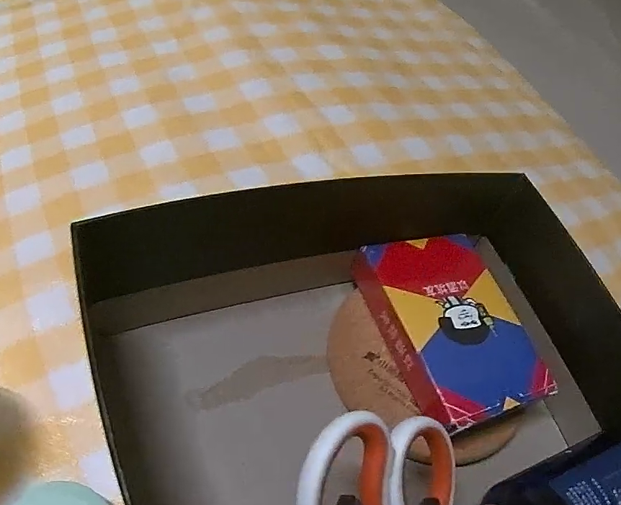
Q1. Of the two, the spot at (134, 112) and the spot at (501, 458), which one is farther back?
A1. The spot at (134, 112).

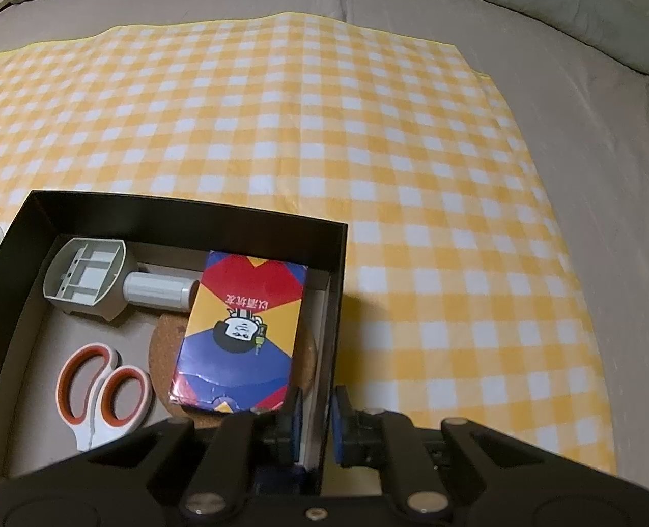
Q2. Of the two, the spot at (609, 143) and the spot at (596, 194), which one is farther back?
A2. The spot at (609, 143).

